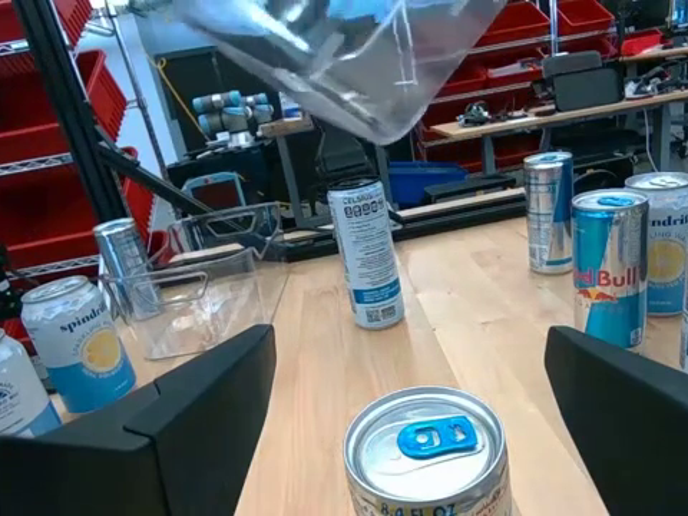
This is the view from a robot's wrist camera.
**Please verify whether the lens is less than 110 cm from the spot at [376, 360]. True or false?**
True

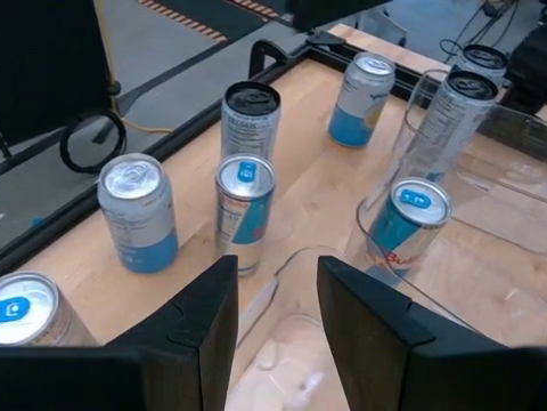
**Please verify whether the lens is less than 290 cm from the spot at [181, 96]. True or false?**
True

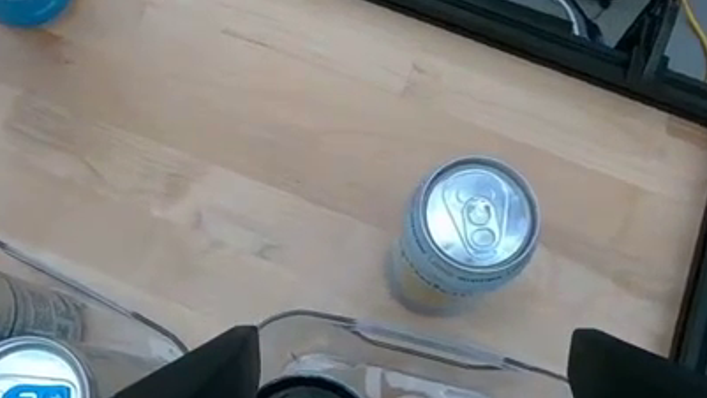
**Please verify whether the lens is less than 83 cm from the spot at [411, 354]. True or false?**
True

